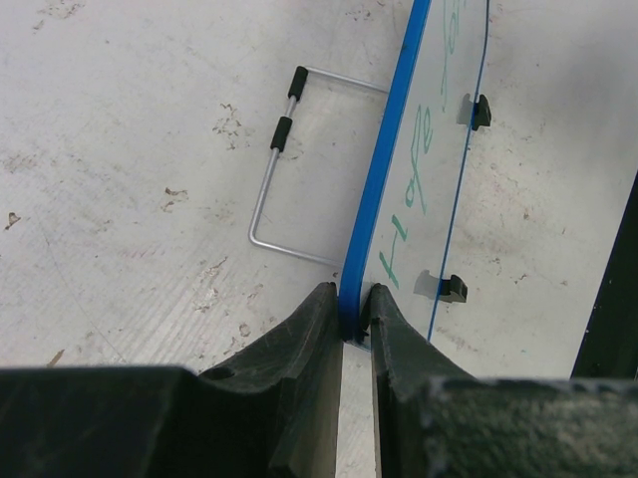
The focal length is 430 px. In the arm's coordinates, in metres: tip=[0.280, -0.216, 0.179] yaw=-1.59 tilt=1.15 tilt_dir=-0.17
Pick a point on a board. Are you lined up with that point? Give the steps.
Board: pixel (396, 258)
Spot straight below the gripper: (287, 322)
Gap right in the image ≈ 0.018 m
Gap up in the image ≈ 0.015 m
Image right, in the arm's axes = (cos(yaw), sin(yaw)) = (cos(-1.59), sin(-1.59)) = (-0.019, -1.000)
Image up, in the arm's axes = (-sin(yaw), cos(yaw)) = (1.000, -0.019)
Move = gap right · image right + gap up · image up = 0.018 · (-0.019, -1.000) + 0.015 · (1.000, -0.019) = (0.015, -0.018) m
Target = tip + move = (0.280, -0.216) + (0.015, -0.018) = (0.295, -0.234) m
Distance to move = √(0.015² + (-0.018)²) = 0.023 m
Lined up (within 0.02 m)? 0.023 ≥ 0.02, so no
